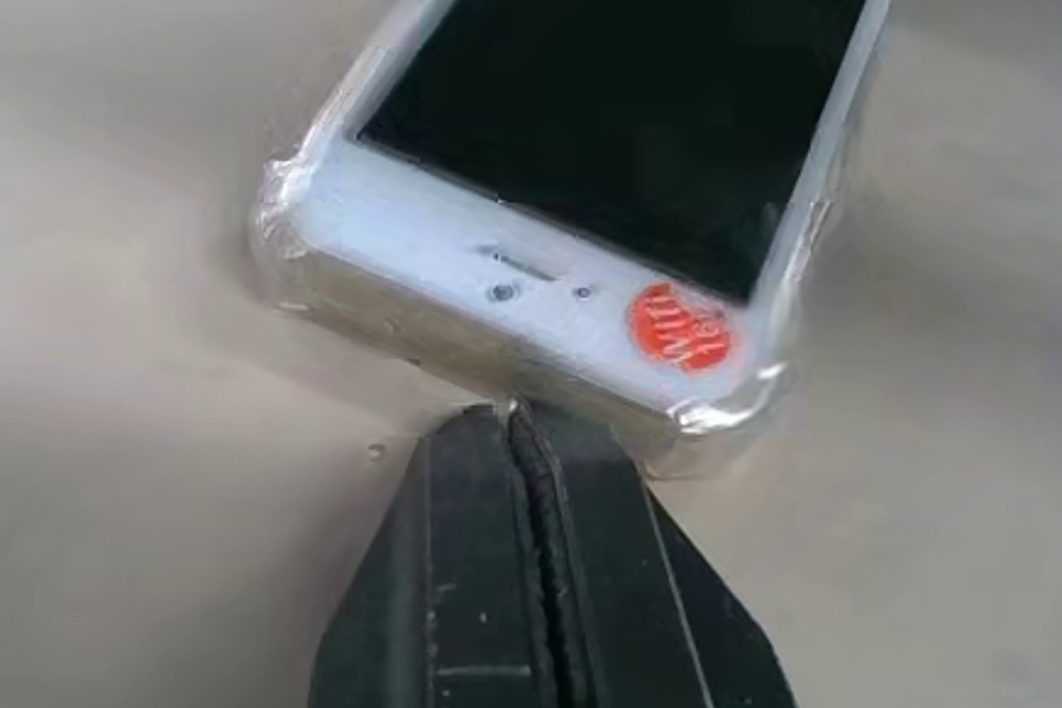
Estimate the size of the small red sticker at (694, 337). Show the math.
Real span ≈ 1.1 cm
Edge pixels: (633, 308), (728, 353)
Span in the image = √((728 - 633)² + (353 - 308)²) = 105 px
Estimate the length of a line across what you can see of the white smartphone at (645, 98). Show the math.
Real span ≈ 5.9 cm
Edge pixels: (392, 18), (838, 160)
Span in the image = √((838 - 392)² + (160 - 18)²) = 468 px
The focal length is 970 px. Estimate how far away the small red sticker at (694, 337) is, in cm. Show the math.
Depth = focal length × real span / span in the image = 970 × 1.1 / 105 = 10.2 cm
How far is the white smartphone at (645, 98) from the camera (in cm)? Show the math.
Depth = focal length × real span / span in the image = 970 × 5.9 / 468 = 12.2 cm
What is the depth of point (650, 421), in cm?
9.9
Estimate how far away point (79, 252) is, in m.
0.111
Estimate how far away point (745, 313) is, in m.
0.105
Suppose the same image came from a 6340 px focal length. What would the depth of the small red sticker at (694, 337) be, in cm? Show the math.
Depth = focal length × real span / span in the image = 6340 × 1.1 / 105 = 66.4 cm
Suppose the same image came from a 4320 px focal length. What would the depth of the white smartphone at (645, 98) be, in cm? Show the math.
Depth = focal length × real span / span in the image = 4320 × 5.9 / 468 = 54.5 cm
